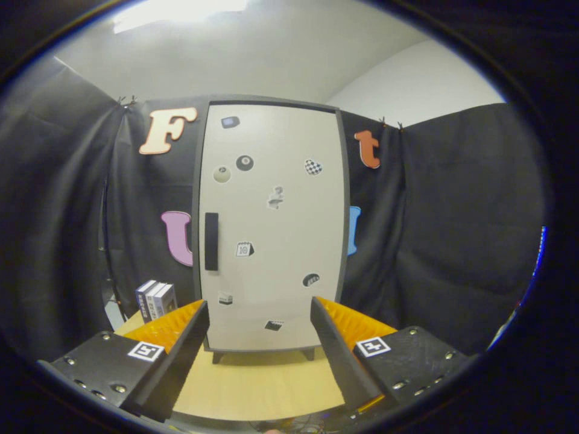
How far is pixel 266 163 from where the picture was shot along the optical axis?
39.8cm

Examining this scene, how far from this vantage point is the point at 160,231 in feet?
2.557

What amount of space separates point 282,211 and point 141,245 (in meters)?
0.780

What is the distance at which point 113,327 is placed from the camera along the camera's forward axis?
2.015 ft

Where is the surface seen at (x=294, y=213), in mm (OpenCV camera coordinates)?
(11, -9, 412)

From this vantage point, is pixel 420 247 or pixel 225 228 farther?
pixel 420 247

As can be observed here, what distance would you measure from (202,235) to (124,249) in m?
0.716

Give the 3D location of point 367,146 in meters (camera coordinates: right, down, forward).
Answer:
(0.441, -0.444, 0.979)

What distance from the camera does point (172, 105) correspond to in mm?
750

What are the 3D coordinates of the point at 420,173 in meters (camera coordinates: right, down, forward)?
(0.677, -0.255, 0.830)

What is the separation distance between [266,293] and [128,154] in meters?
0.978

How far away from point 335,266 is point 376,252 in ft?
2.203

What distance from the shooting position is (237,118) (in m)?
0.382

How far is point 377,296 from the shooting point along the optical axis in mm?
1001

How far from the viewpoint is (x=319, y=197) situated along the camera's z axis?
42.4 centimetres

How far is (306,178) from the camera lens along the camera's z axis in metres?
0.417

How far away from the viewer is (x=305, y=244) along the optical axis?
41.8 cm

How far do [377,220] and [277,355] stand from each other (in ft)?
2.843

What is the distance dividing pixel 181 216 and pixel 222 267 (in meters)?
0.566

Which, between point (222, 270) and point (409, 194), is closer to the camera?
point (222, 270)

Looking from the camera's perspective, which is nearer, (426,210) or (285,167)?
(285,167)
